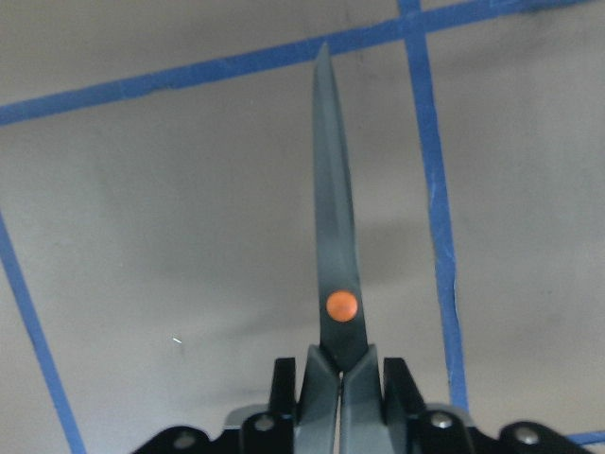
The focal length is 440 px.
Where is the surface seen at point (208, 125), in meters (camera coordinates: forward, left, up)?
(0.228, 0.051, 0.053)

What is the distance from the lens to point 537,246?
23.2 centimetres

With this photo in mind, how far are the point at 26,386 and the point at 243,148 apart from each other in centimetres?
20.2

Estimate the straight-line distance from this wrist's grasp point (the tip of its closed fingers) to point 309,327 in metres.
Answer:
0.09

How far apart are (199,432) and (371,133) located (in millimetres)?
163

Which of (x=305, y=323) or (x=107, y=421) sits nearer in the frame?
(x=305, y=323)

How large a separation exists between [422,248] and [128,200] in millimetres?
162

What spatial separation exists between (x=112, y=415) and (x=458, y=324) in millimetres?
217

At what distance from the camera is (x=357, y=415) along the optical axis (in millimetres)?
145

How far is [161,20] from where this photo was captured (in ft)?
0.71

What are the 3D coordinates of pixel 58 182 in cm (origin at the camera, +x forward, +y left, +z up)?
(23.9, 13.6, 2.4)

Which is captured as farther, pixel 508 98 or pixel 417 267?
pixel 417 267

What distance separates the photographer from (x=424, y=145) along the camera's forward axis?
0.734 ft

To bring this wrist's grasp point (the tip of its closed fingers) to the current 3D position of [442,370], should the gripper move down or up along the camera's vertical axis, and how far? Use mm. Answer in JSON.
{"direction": "down", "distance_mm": 24}

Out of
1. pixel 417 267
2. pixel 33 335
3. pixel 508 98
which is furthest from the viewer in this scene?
pixel 33 335

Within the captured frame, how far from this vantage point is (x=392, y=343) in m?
0.25

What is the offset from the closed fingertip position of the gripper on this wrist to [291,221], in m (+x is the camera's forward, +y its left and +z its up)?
(0.076, 0.020, 0.061)

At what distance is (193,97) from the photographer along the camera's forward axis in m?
0.23

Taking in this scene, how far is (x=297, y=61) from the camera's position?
0.22 meters

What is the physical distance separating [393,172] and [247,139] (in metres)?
0.08

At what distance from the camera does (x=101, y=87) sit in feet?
0.74

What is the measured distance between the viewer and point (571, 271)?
234 mm

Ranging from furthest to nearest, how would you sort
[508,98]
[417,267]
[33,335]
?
[33,335]
[417,267]
[508,98]

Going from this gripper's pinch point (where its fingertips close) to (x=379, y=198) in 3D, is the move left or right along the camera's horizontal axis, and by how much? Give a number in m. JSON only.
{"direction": "right", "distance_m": 0.027}

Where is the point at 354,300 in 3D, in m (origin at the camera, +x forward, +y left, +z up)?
(0.143, -0.016, -0.024)

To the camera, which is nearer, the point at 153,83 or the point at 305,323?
the point at 153,83

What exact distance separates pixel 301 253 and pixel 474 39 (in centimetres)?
13.8
